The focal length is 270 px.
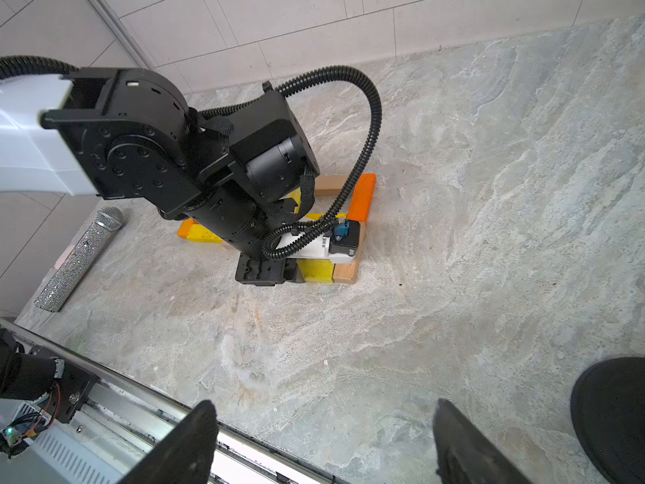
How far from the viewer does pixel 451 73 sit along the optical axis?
1.723 feet

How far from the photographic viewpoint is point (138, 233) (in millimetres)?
586

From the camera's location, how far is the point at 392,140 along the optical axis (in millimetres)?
490

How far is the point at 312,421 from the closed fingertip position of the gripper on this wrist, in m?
0.260

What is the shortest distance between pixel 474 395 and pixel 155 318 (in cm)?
48.3

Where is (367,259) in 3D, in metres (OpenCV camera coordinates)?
(0.064, 0.024, 0.389)

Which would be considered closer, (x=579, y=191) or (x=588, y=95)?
(x=579, y=191)

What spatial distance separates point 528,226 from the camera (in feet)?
1.138

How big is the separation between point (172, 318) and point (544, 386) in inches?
19.89

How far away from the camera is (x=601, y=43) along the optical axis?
0.454 metres

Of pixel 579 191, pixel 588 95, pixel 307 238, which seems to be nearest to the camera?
pixel 307 238

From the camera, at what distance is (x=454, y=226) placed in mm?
375

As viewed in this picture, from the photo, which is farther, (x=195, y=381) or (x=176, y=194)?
(x=195, y=381)

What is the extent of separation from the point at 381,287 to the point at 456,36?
20.76 inches

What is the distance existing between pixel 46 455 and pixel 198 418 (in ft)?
1.791

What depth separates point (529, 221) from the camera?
349 mm

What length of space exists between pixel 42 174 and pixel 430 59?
63.1 centimetres

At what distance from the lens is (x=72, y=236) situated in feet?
2.297

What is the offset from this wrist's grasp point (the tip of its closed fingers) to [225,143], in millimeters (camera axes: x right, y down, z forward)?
(-76, -127, 123)

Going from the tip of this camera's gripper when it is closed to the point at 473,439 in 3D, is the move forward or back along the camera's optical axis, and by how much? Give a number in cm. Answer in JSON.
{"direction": "back", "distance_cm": 2.2}

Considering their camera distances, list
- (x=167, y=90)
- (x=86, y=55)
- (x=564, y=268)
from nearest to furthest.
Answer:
(x=167, y=90)
(x=564, y=268)
(x=86, y=55)

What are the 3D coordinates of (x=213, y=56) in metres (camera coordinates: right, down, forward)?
(-0.294, -0.460, 0.747)

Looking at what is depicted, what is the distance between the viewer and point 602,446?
226 mm

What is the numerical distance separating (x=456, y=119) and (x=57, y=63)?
500 millimetres

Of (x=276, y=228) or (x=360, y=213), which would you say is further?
(x=360, y=213)

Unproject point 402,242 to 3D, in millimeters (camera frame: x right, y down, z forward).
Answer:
(113, 2, 385)

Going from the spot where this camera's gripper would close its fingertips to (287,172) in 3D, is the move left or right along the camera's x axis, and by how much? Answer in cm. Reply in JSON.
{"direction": "left", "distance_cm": 3.0}
